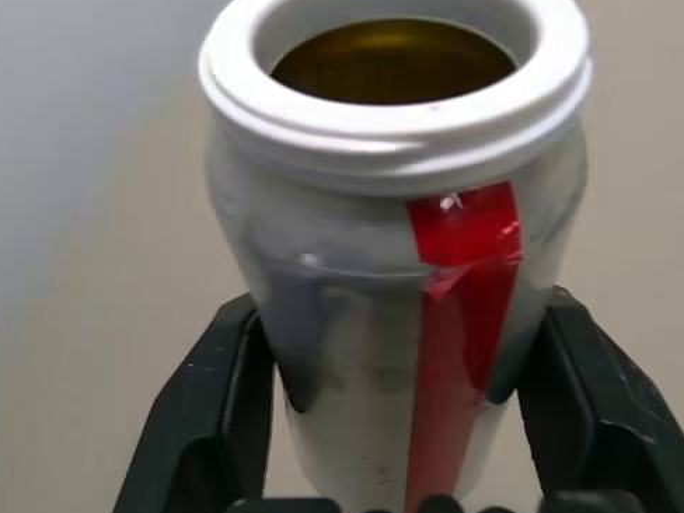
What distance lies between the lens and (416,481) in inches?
4.15

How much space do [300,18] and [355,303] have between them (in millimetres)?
42

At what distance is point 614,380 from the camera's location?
79mm

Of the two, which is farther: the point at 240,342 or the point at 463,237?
the point at 240,342

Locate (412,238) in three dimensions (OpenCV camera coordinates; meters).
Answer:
(0.008, -0.002, 0.061)

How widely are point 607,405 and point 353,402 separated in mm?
37

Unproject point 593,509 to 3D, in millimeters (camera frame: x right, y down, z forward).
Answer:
(28, 28, 60)

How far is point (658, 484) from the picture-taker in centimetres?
6.7

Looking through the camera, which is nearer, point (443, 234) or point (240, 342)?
point (443, 234)

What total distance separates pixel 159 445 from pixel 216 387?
1.2 cm

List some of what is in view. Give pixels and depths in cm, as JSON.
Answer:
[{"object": "bottle", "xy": [395, 219], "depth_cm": 6.1}]

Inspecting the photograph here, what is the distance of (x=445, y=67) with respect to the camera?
85 millimetres

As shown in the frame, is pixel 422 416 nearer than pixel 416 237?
No

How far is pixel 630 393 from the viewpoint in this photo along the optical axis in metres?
0.08

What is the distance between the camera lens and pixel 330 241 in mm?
63

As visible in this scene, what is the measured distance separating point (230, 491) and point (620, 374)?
0.202 ft

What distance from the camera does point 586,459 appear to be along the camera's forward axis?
7.8cm

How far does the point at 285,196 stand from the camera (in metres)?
0.06
